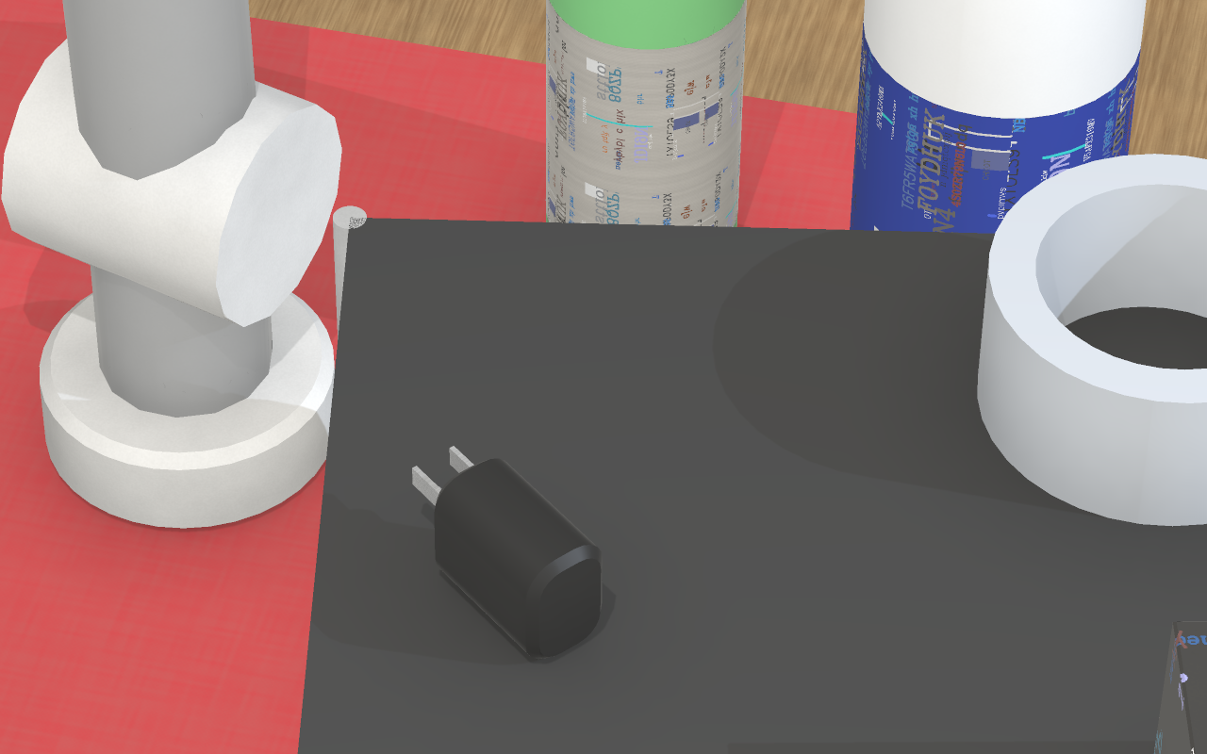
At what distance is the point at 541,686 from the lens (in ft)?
4.043

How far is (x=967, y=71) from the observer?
55.54 inches

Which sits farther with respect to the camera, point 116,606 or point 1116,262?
point 116,606

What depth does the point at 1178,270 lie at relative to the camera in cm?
133.0

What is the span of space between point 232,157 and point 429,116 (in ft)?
0.815

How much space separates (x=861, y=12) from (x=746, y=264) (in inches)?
60.66

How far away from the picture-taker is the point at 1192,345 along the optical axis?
1330mm

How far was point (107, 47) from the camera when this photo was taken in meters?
1.385

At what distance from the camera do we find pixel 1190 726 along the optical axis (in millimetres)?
1131

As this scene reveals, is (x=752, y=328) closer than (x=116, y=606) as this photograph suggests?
Yes

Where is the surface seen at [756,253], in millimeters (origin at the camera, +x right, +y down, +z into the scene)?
(45, -37, 1357)

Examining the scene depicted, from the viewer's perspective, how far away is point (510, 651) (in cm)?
124.1

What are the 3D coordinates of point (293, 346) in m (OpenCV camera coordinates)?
(-0.102, -0.010, 1.518)

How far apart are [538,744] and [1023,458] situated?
0.555 ft

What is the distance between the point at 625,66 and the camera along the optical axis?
1.512 meters

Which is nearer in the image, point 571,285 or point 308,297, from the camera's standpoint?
point 571,285

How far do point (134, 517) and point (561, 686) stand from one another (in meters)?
0.306
